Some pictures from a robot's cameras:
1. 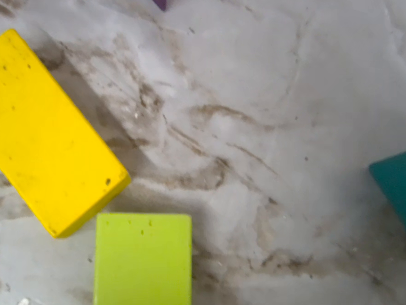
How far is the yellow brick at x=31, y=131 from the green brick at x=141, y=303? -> 6.0 centimetres
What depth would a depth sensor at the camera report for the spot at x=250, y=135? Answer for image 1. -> 12.1 centimetres
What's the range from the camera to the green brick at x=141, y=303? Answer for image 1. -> 8.5 centimetres
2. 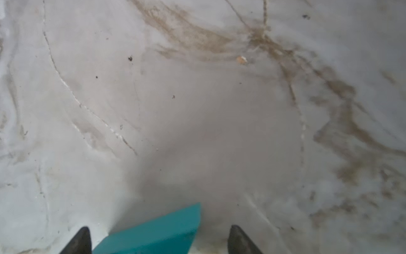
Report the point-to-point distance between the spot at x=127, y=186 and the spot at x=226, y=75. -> 8.1 centimetres
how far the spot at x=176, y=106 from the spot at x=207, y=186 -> 4.4 centimetres
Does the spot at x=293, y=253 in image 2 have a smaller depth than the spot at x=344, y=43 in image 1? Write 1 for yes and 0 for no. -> 1
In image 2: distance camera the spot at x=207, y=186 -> 11.8 centimetres
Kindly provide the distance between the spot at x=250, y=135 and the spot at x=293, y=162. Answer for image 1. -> 1.9 centimetres
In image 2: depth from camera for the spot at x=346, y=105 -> 12.0 centimetres
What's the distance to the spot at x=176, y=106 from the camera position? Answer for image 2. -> 12.0 centimetres
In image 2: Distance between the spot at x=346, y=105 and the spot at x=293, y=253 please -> 7.2 centimetres
